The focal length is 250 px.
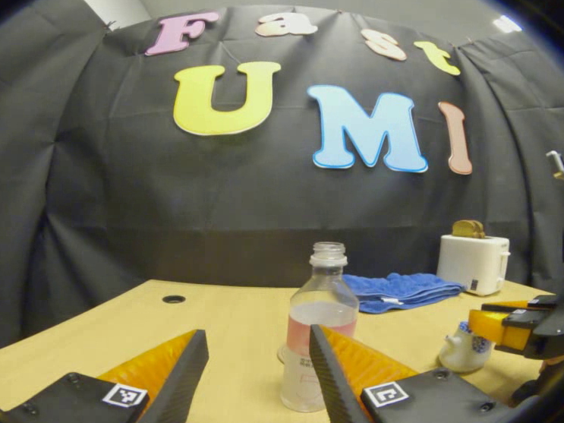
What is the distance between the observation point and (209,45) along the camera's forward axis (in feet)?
2.35

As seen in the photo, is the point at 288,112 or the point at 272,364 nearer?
the point at 272,364

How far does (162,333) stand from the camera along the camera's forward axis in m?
0.36

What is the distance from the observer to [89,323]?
0.32 metres

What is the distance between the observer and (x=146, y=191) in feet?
2.16

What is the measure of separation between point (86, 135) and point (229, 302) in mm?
814

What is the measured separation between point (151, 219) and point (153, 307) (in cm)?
31.6

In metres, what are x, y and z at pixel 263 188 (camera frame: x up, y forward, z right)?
(0.076, 0.702, -0.052)

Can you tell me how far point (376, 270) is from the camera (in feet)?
2.35

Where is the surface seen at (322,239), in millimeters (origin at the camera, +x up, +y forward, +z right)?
(-94, 711, 121)

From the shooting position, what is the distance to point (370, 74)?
74.5cm

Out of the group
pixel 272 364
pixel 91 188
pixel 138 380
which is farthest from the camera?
pixel 91 188

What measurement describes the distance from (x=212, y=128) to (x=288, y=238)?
443 mm

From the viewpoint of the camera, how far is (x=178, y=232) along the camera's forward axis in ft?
2.21

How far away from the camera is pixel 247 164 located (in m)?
0.70

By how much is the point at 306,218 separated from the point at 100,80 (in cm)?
100.6

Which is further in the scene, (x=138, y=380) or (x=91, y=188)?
(x=91, y=188)

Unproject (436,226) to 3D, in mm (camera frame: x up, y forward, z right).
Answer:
(-51, 729, 547)

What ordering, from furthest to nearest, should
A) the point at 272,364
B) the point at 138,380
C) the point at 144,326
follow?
1. the point at 144,326
2. the point at 272,364
3. the point at 138,380

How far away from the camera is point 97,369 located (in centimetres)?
19.3

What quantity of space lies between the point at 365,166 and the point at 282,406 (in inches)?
28.22

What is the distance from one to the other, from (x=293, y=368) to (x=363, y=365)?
0.13 m
